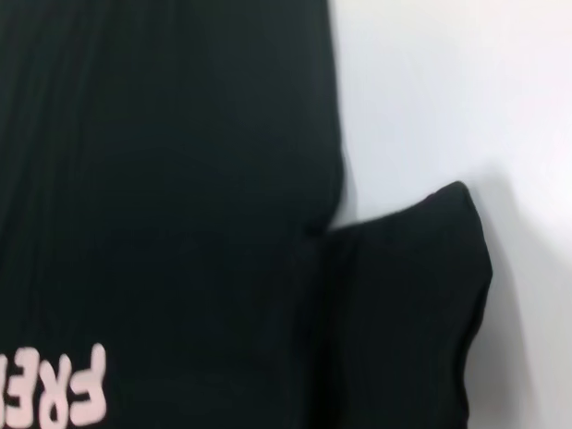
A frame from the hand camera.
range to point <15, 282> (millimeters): 447
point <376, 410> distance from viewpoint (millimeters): 245
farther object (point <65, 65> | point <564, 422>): point <65, 65>
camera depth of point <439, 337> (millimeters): 236
